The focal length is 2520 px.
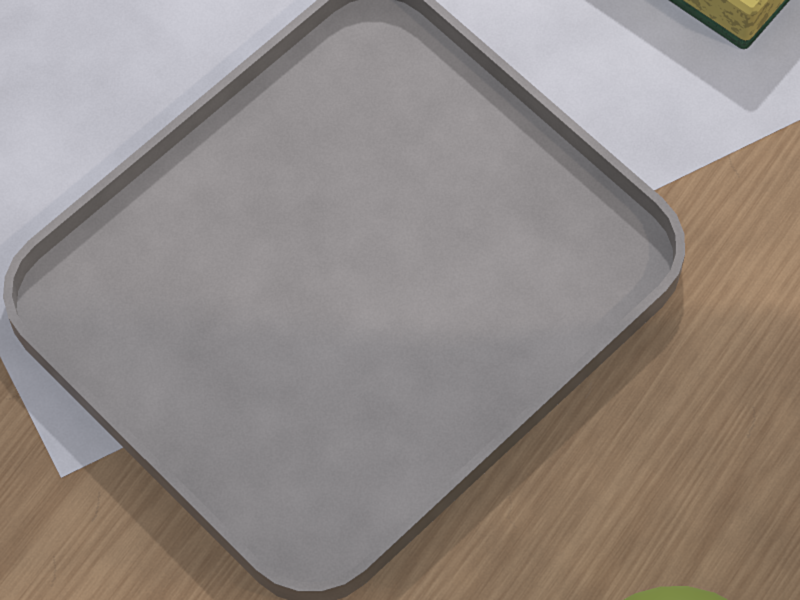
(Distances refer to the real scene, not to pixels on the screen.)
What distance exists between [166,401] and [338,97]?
141 millimetres

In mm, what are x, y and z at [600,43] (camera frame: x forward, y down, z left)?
(989, -101, -79)

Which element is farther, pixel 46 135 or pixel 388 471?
pixel 46 135

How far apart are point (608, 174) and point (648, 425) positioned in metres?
0.10

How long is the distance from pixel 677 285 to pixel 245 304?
0.532 ft

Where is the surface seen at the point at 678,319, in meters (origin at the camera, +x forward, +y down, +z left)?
(0.939, 0.007, -0.104)

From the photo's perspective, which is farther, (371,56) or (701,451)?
(371,56)

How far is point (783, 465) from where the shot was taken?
91.5 centimetres

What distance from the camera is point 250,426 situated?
91.9 cm

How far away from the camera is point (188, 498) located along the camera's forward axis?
35.26 inches

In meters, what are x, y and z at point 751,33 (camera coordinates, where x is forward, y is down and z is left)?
(0.976, -0.103, -0.136)

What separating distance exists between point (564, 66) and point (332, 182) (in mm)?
104

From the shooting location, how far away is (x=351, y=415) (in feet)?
3.02

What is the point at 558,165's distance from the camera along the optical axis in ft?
3.16

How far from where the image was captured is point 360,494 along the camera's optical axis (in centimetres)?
90.8

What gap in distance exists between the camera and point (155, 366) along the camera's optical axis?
36.60 inches

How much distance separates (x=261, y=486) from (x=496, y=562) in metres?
0.09

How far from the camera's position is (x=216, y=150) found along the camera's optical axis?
38.07 inches

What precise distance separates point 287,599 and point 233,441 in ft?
0.21

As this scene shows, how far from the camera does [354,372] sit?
0.93m

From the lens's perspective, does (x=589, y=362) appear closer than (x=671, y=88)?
Yes
